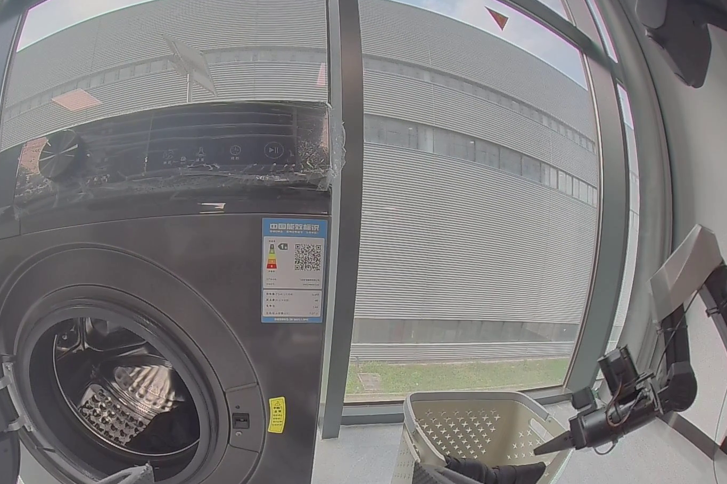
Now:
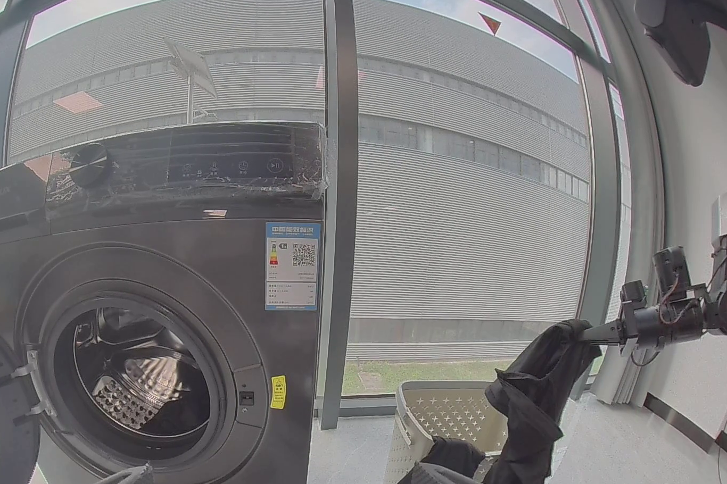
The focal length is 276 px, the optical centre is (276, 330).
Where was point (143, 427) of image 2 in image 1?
[133, 441]
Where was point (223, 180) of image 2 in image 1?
[212, 167]
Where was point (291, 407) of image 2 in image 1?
[292, 428]
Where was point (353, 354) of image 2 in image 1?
[353, 355]
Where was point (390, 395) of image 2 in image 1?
[395, 402]
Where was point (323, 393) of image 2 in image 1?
[325, 400]
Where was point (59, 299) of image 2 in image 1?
[33, 307]
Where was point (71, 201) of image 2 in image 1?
[41, 196]
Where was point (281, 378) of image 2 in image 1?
[280, 400]
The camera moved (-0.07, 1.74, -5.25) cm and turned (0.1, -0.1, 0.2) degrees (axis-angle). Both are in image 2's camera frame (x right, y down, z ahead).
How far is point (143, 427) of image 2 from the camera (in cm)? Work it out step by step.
In image 1: (133, 441)
Lens distortion: too large to triangulate
Estimated depth ≈ 54.1 cm
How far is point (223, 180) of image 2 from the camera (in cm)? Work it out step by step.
In image 1: (212, 167)
Lens distortion: too large to triangulate
Estimated depth ≈ 29.6 cm
